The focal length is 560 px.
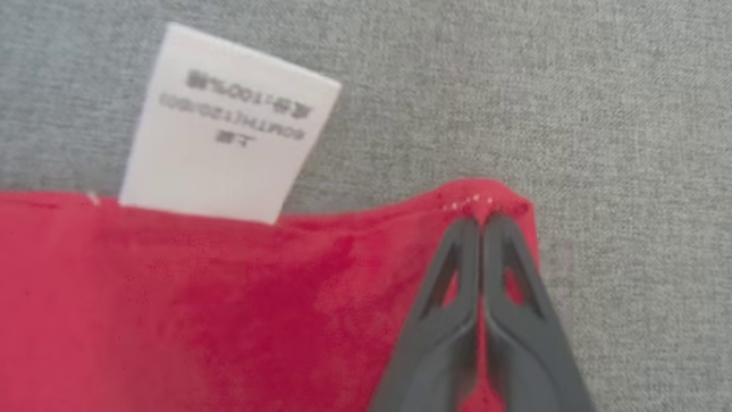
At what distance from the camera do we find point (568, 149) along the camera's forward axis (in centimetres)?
12.7

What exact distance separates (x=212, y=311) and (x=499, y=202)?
0.208 feet

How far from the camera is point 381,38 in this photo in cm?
13.4

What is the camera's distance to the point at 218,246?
12.4 centimetres

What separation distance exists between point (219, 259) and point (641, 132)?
0.101 meters

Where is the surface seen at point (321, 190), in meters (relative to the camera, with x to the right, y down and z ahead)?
(-0.009, -0.004, 0.125)

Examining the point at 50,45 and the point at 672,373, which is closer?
the point at 672,373

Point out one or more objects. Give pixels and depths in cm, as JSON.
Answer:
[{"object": "white printed care label", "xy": [228, 125], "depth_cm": 10.0}]

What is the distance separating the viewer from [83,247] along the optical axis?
125 mm

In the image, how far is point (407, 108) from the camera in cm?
12.9

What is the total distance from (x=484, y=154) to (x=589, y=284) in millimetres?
38

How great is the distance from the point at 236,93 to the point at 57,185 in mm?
53

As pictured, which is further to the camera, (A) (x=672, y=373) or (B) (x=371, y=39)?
(B) (x=371, y=39)

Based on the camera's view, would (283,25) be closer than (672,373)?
No

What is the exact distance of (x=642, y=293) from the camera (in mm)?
118

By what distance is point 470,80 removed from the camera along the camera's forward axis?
0.131 m

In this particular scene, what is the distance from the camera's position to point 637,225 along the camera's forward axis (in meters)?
0.122

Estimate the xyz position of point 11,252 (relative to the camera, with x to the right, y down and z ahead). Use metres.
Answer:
(-0.067, 0.009, 0.124)
